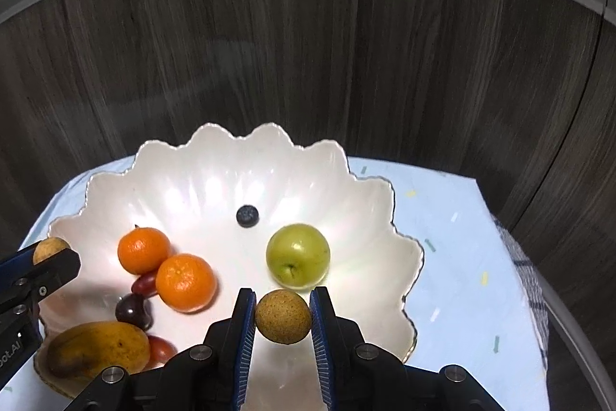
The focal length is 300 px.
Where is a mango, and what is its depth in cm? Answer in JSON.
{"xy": [87, 348], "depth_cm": 13.9}
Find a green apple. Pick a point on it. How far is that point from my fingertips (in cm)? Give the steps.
Where the fingertips would meet: at (283, 300), depth ≈ 12.9 cm
Green apple: at (297, 251), depth ≈ 20.1 cm
Forward = object depth − fingertip depth = 20.1 − 12.9 = 7.2 cm
Right of the fingertips ≈ 1.0 cm
Down from the fingertips ≈ -1.4 cm
Straight-line distance = √(forward² + right² + down²) = √(7.2² + 1.0² + (-1.4)²) = 7.4 cm
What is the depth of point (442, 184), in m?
0.30
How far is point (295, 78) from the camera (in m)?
0.46
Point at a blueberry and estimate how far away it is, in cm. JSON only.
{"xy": [247, 216], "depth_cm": 26.7}
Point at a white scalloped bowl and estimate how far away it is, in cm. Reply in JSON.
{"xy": [188, 190], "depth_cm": 28.1}
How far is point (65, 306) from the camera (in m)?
0.18
